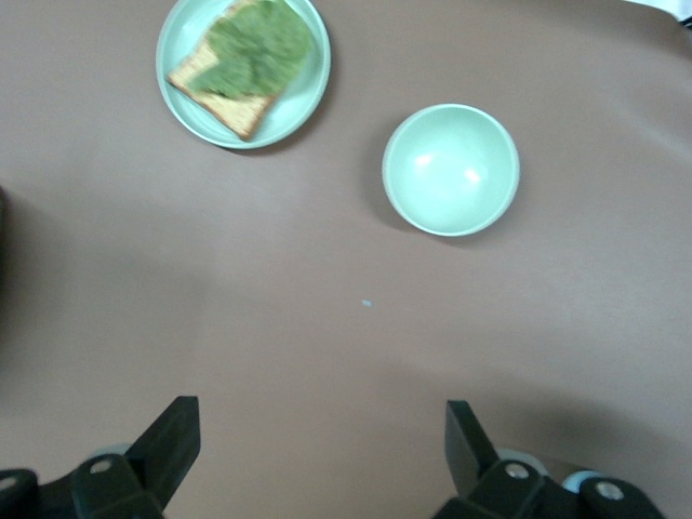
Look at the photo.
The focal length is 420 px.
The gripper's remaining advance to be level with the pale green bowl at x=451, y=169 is 31.9 cm.
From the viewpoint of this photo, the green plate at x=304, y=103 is 48.0 cm away.
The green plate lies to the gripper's left.
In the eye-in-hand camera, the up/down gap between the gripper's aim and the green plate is 21.8 cm up.
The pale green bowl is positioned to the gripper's right.
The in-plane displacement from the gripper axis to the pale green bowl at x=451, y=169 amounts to 12.4 cm right and 14.1 cm up.
